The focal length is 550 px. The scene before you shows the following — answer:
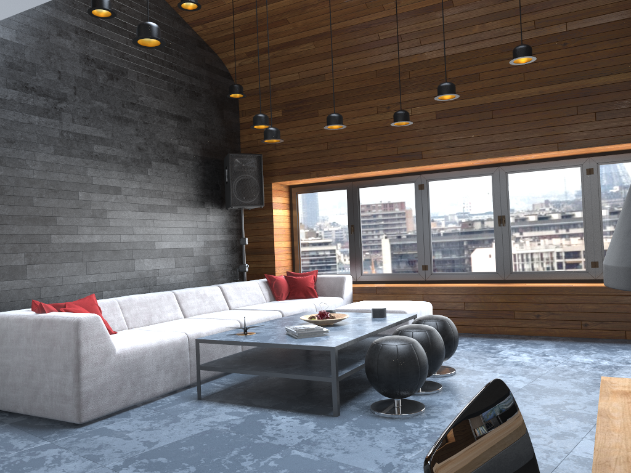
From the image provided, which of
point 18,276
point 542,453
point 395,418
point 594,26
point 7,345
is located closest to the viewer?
point 542,453

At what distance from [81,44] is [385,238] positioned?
164 inches

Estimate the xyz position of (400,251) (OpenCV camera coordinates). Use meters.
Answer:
(1.10, 0.21, 7.10)

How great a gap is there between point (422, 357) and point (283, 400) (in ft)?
3.43

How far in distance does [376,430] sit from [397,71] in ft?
15.5

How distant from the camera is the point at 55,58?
5.20 m

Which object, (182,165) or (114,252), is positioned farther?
(182,165)

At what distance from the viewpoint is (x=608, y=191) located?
5.95 metres

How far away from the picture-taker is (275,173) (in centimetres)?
746

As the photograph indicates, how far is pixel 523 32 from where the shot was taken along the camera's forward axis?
19.4ft

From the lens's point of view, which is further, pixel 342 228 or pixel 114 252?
pixel 342 228

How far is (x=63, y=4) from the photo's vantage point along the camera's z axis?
5.31 metres

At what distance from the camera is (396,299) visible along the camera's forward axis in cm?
662

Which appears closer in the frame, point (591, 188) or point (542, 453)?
point (542, 453)

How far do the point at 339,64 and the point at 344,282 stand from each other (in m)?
2.76

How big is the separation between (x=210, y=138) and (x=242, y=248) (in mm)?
1499

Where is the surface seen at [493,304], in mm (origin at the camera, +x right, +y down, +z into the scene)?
(1977, 770, 6078)

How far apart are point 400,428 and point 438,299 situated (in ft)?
11.2

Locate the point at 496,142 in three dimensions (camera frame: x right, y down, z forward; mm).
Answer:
(2005, -1029, 6059)

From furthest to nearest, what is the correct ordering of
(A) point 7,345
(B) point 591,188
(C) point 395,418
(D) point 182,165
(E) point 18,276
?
(D) point 182,165
(B) point 591,188
(E) point 18,276
(A) point 7,345
(C) point 395,418

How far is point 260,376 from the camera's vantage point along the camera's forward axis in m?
4.52

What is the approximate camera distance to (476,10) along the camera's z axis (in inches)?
234

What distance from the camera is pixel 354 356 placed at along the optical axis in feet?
13.1
